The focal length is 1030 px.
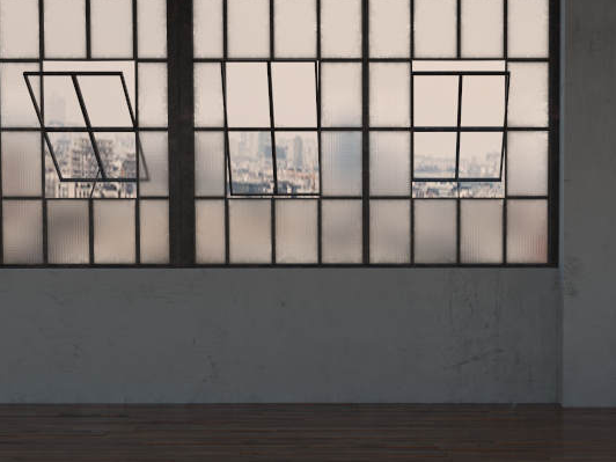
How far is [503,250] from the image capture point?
22.0 feet

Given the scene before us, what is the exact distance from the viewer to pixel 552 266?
6.63 metres

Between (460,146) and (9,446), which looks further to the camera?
(460,146)

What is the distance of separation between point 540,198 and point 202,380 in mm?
2528

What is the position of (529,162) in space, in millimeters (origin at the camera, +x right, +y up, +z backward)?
(1459, 452, -6683)

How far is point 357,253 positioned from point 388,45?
137 centimetres

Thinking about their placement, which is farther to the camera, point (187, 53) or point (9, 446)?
point (187, 53)

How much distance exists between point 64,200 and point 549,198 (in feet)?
10.5

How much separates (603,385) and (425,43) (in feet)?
8.22

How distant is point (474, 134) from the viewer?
6.76m

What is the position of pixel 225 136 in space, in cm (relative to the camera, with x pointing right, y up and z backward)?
(-54, 62, -688)

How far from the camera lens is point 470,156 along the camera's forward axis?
689 cm

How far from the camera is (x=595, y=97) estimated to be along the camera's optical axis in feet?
21.0

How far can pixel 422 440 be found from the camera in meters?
5.44

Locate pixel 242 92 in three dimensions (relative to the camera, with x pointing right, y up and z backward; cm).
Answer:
(-42, 90, -680)

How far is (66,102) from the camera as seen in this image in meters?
6.84

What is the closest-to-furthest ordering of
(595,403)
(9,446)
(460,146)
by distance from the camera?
(9,446), (595,403), (460,146)

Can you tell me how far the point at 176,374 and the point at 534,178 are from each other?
8.81 feet

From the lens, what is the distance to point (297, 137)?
686cm

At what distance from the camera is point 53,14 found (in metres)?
7.01

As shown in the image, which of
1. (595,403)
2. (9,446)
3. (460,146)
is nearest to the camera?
(9,446)

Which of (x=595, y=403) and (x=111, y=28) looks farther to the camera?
(x=111, y=28)

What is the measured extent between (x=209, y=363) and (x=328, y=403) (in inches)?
32.6
